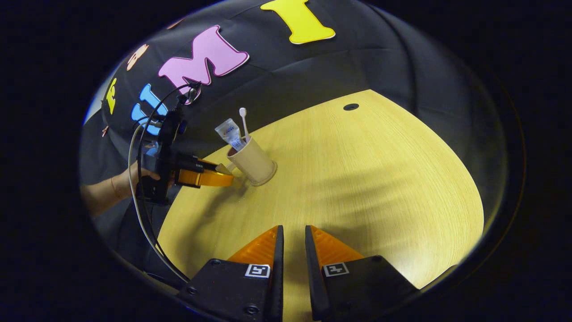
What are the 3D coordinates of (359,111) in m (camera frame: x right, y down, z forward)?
(0.219, -0.185, 0.372)

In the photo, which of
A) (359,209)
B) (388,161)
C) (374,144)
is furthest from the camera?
(374,144)

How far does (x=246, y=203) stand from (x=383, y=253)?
30.0 cm

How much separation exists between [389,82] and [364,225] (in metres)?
0.647

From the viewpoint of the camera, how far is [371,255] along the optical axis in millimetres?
124

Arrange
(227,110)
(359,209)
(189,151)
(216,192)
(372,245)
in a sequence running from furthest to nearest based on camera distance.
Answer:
(189,151)
(227,110)
(216,192)
(359,209)
(372,245)

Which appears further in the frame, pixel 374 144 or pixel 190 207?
pixel 190 207

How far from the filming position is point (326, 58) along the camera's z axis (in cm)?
37.0

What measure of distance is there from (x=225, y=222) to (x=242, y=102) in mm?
509

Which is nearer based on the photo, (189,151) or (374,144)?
(374,144)

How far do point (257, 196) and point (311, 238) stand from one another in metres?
0.227

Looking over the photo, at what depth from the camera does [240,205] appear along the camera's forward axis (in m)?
0.324

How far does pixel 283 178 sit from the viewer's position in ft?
1.064

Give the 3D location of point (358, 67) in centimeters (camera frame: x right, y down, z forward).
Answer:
(27.9, -43.0, 38.4)

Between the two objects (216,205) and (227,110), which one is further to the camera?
(227,110)

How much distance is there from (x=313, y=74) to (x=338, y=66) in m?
0.110

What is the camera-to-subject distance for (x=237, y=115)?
0.584 metres

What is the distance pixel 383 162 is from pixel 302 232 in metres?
0.195

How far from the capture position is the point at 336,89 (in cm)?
48.7

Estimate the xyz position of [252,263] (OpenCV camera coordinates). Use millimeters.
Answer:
(-24, 79, 78)

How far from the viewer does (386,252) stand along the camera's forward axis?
0.114 meters

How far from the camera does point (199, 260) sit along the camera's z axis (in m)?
0.237

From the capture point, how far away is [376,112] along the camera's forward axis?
1.070 feet
